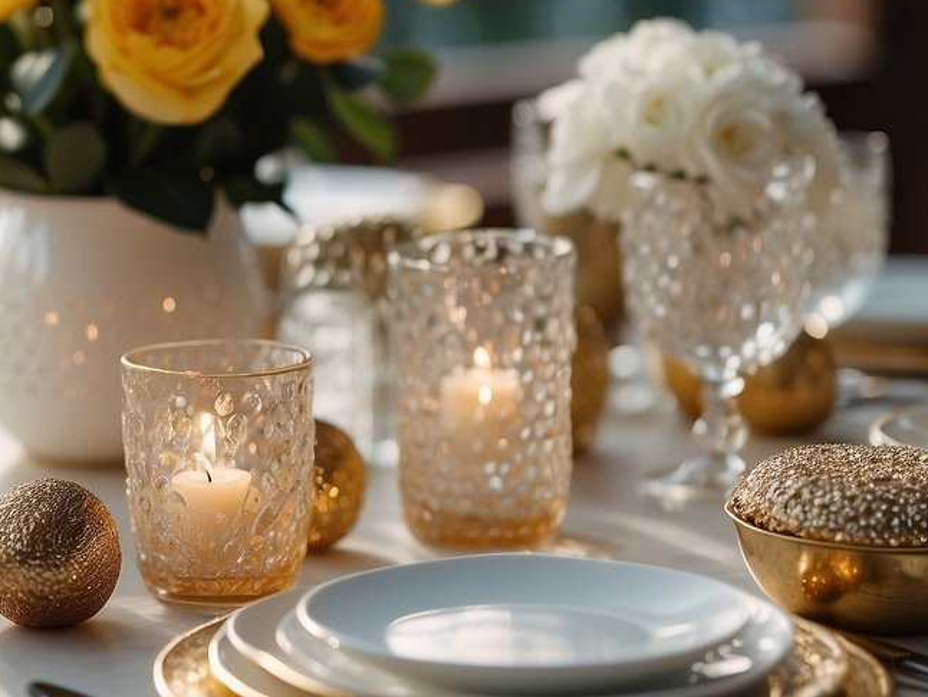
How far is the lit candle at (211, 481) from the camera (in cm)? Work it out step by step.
Edges: (205, 413), (215, 549)
Real size ≈ 7.0 cm
Size in the image = √((215 − 205)² + (549 − 413)²) = 136 px
Focal length ≈ 2030 px
Depth = focal length × real size / size in the image = 2030 × 7.0 / 136 = 104.5 cm
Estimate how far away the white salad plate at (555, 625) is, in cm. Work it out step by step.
Edges: (296, 617), (752, 617)
Real size ≈ 20.1 cm
Size in the image = 752 − 296 = 456 px
Depth = focal length × real size / size in the image = 2030 × 20.1 / 456 = 89.5 cm
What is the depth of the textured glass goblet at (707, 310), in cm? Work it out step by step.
Edges: (709, 181), (709, 496)
Real size ≈ 19.6 cm
Size in the image = 496 − 181 = 315 px
Depth = focal length × real size / size in the image = 2030 × 19.6 / 315 = 126.3 cm
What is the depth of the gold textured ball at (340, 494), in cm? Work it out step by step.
Edges: (326, 421), (319, 552)
Real size ≈ 7.4 cm
Size in the image = √((326 − 319)² + (552 − 421)²) = 131 px
Depth = focal length × real size / size in the image = 2030 × 7.4 / 131 = 114.7 cm
